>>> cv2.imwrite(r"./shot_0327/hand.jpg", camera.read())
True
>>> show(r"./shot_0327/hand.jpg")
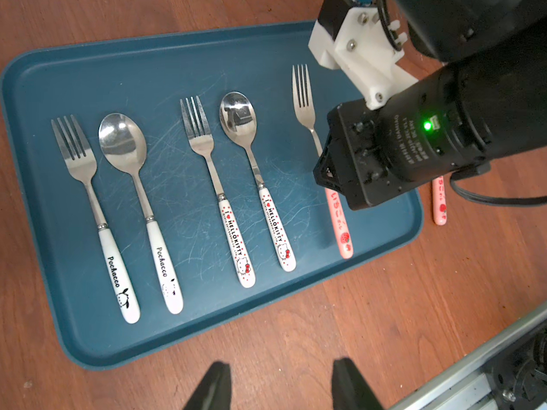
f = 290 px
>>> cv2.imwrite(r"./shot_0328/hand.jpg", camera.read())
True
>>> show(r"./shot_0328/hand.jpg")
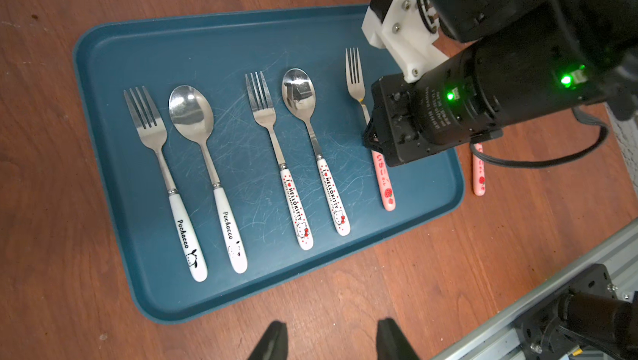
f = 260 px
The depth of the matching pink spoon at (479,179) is 346 millimeters.
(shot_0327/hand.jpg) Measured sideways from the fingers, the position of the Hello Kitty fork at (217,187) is 67 millimeters left.
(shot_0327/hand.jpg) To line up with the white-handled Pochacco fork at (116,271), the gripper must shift left.
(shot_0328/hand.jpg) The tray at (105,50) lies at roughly 242 millimeters from the camera.
